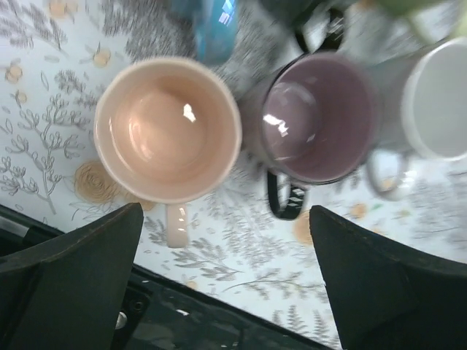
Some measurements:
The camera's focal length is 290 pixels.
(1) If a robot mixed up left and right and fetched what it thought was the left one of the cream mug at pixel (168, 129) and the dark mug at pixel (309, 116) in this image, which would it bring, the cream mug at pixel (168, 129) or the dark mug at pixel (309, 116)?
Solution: The dark mug.
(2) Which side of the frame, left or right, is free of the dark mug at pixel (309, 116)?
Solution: Left.
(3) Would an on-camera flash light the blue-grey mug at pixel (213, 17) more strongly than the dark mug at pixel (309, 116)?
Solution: Yes.
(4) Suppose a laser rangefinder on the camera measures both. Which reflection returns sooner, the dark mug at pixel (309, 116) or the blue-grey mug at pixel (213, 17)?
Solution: The blue-grey mug.
